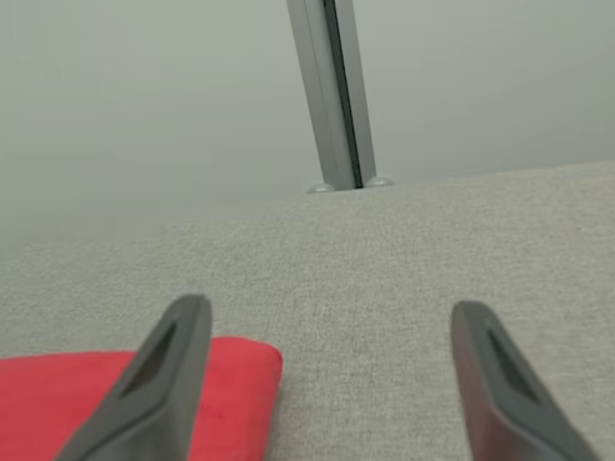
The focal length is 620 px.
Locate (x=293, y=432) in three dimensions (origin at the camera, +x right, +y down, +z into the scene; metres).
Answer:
(-0.005, 0.073, 0.215)

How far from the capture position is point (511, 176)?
1.281 ft

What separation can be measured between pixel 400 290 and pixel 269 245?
0.320 ft

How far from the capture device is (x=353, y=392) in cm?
22.7

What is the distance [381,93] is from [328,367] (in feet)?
1.520

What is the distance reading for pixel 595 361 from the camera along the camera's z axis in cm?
21.7

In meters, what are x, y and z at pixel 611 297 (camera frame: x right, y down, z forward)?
(0.127, 0.028, 0.247)

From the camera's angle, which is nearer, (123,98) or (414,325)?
(414,325)

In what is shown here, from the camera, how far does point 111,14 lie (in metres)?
0.659

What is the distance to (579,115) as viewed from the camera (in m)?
0.627

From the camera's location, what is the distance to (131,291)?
33.0 cm

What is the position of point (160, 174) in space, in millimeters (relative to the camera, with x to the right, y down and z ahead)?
(-174, -66, 740)

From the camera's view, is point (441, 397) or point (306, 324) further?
point (306, 324)

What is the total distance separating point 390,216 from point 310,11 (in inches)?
13.61

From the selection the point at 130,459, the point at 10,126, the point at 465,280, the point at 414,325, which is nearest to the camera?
the point at 130,459

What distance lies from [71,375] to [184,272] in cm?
13.0

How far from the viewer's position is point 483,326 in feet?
0.312

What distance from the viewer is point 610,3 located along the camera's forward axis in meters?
0.573

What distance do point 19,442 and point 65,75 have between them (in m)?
0.594

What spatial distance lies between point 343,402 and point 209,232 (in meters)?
0.190

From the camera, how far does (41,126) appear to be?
73.6 centimetres

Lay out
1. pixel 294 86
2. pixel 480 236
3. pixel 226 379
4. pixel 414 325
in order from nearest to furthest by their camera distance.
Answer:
pixel 226 379 → pixel 414 325 → pixel 480 236 → pixel 294 86

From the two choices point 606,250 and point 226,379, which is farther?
point 606,250
